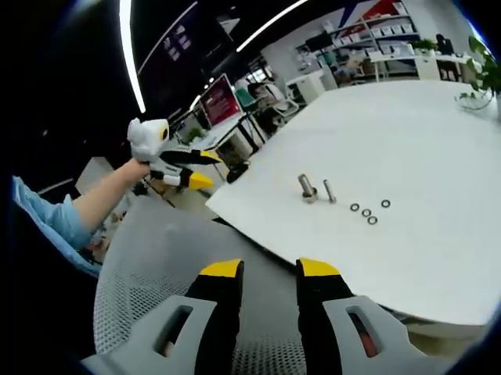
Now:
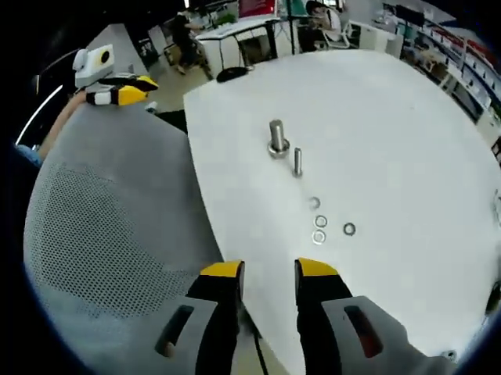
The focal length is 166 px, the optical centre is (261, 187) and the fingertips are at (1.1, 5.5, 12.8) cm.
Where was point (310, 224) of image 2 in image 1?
[361, 218]
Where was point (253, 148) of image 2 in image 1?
[291, 204]
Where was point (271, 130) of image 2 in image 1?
[300, 182]
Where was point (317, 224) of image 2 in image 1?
[365, 215]
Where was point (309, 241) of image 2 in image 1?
[365, 226]
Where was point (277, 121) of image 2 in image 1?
[302, 175]
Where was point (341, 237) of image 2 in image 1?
[385, 211]
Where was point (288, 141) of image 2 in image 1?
[313, 186]
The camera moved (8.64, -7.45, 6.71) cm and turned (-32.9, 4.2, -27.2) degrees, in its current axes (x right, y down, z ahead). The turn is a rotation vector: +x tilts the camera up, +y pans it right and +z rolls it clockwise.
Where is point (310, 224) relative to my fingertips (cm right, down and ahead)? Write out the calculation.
Match in image 1: (361, 218)
Lens distortion: too large to triangulate
Estimated depth ≈ 21.8 cm
Right of the camera ≈ 6.7 cm
Down from the camera ≈ 5.0 cm
From the fingertips = (right, down, depth) - fingertips = (6.7, 5.0, 21.8) - (1.1, 5.5, 12.8) = (5.6, -0.5, 9.0) cm
Between the fingers? no
